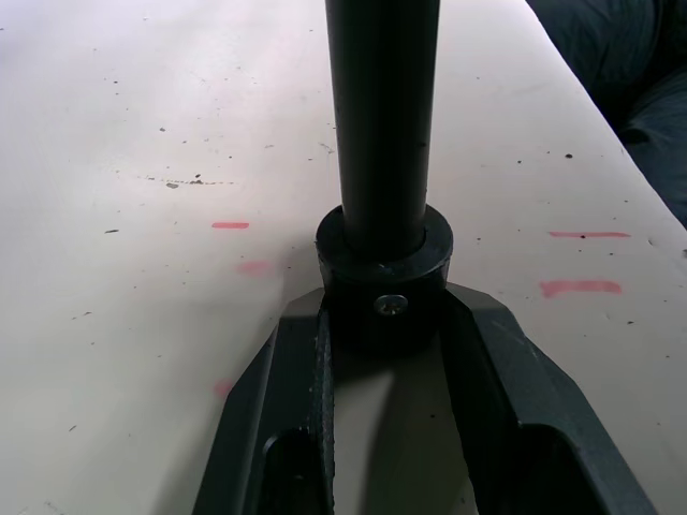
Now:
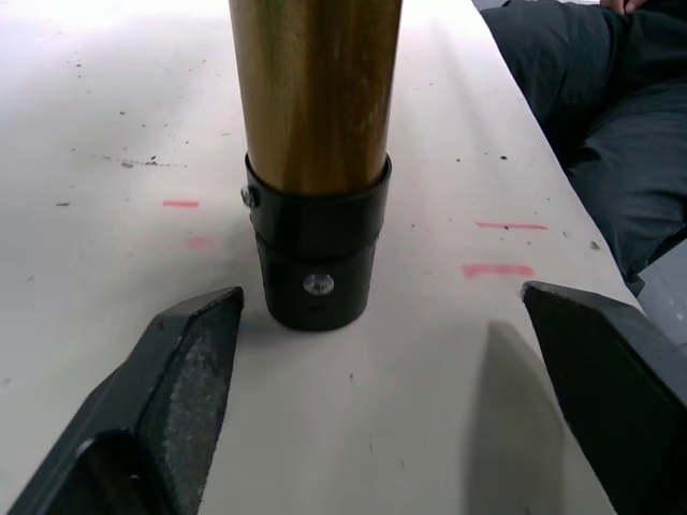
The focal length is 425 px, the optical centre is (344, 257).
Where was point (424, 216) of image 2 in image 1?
[490, 227]
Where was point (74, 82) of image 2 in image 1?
[112, 99]
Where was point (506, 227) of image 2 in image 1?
[582, 237]
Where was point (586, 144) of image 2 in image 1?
[632, 125]
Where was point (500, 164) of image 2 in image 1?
[566, 164]
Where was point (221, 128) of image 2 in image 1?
[264, 139]
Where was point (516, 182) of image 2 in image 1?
[587, 184]
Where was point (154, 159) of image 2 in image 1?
[198, 177]
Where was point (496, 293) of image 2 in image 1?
[582, 314]
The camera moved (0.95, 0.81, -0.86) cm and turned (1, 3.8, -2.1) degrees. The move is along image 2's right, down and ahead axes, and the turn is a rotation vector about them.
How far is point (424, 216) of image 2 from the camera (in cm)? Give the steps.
Match in image 1: (490, 227)
Lens distortion: small
With the camera's turn undone = (490, 227) rotated by (-1, -3.8, 2.1) degrees = (460, 240)
Parallax in x = 460 − 424 = 36 px
Pixels from centre = 460 − 344 = 116 px
Depth = (focal length × move right − pixels from centre × move ahead) / parallax = (425 × 0.95 − 116 × (-0.86)) / 36 = (403.75 − (-99.76)) / 36 = 503.51 / 36 = 14.0 cm
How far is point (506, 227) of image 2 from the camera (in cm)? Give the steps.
Match in image 1: (582, 237)
Lens distortion: small
With the camera's turn undone = (582, 237) rotated by (-1, -3.8, 2.1) degrees = (547, 253)
Parallax in x = 547 − 506 = 41 px
Pixels from centre = 547 − 344 = 203 px
Depth = (focal length × move right − pixels from centre × move ahead) / parallax = (425 × 0.95 − 203 × (-0.86)) / 41 = (403.75 − (-174.58)) / 41 = 578.33 / 41 = 14.1 cm
